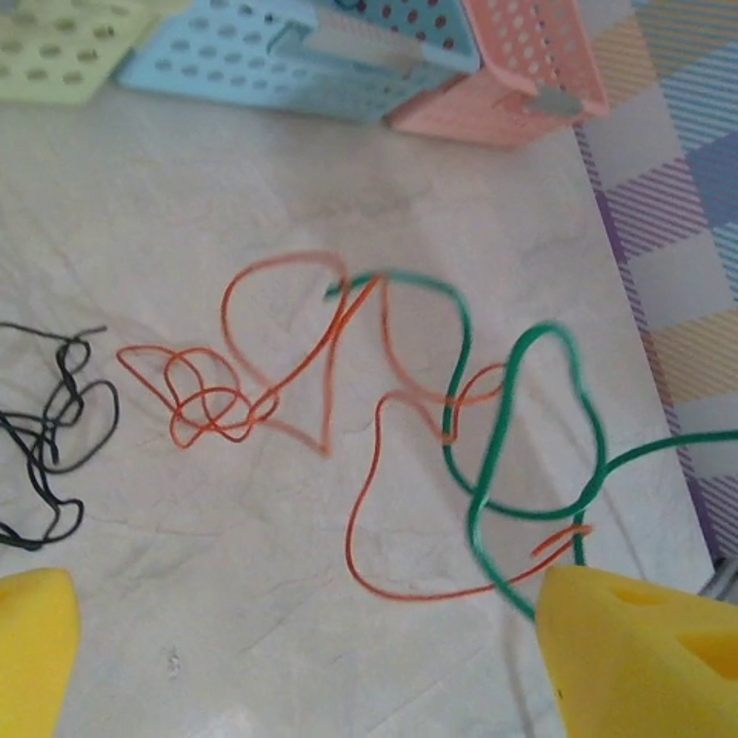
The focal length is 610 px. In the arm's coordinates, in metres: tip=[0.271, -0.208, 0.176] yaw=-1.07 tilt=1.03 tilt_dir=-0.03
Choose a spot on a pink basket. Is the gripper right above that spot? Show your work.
Pink basket: pixel (537, 85)
Going straight down, the gripper lands at: (6, 606)
Offset right in the picture ~ 0.249 m
Offset up in the picture ~ 0.319 m
Picture right, in the arm's axes = (cos(yaw), sin(yaw)) = (cos(-1.07), sin(-1.07)) = (0.480, -0.877)
Picture up, in the arm's axes = (-sin(yaw), cos(yaw)) = (0.877, 0.480)
Move = offset right * picture right + offset up * picture up = 0.249 * (0.480, -0.877) + 0.319 * (0.877, 0.480) = (0.399, -0.065) m
New position = tip + move = (0.271, -0.208) + (0.399, -0.065) = (0.670, -0.273) m
Length of the move = sqrt(0.399**2 + (-0.065)**2) = 0.404 m
Lined up (within 0.02 m)? 0.404 >= 0.02, so no
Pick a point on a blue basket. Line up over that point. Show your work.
Blue basket: pixel (349, 60)
Going straight down, the gripper lands at: (6, 606)
Offset right in the picture ~ 0.103 m
Offset up in the picture ~ 0.261 m
Picture right, in the arm's axes = (cos(yaw), sin(yaw)) = (cos(-1.07), sin(-1.07)) = (0.480, -0.877)
Picture up, in the arm's axes = (-sin(yaw), cos(yaw)) = (0.877, 0.480)
Move = offset right * picture right + offset up * picture up = 0.103 * (0.480, -0.877) + 0.261 * (0.877, 0.480) = (0.278, 0.035) m
New position = tip + move = (0.271, -0.208) + (0.278, 0.035) = (0.549, -0.173) m
Length of the move = sqrt(0.278**2 + 0.035**2) = 0.280 m
Lined up to begin with (within 0.02 m)? 0.280 >= 0.02, so no
